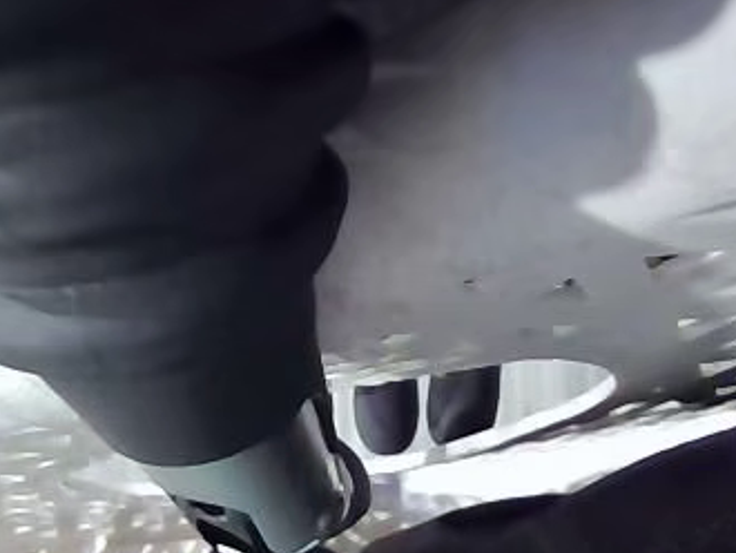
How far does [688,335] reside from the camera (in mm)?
106

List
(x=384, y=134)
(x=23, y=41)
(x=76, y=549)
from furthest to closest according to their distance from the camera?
1. (x=76, y=549)
2. (x=384, y=134)
3. (x=23, y=41)

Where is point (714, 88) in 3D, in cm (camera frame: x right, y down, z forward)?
(3.0, -1.6, 6.2)

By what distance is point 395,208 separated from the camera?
0.073m

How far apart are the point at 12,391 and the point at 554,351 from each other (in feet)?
0.262

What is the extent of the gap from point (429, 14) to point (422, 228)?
0.026 meters

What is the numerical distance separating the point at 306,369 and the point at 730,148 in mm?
47

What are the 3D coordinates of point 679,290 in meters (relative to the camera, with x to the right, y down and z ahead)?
(0.042, 0.002, 0.092)

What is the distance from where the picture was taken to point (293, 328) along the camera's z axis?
0.064 m

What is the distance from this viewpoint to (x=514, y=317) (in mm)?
96

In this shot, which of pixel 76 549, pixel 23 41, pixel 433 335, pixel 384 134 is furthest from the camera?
pixel 76 549

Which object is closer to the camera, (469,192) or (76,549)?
(469,192)

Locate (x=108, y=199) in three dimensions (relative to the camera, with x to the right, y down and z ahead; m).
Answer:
(-0.018, -0.005, 0.048)

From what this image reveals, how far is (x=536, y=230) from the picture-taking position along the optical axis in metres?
0.077

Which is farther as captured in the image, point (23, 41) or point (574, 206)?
point (574, 206)

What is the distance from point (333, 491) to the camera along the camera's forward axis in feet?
0.307

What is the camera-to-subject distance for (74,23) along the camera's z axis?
0.041m

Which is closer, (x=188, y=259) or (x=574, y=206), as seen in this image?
(x=188, y=259)

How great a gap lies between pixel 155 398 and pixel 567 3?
48 mm

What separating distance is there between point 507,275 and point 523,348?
0.095ft

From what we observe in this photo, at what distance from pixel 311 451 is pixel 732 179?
0.187 feet

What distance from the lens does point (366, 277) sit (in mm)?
82

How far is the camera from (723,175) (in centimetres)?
7.2
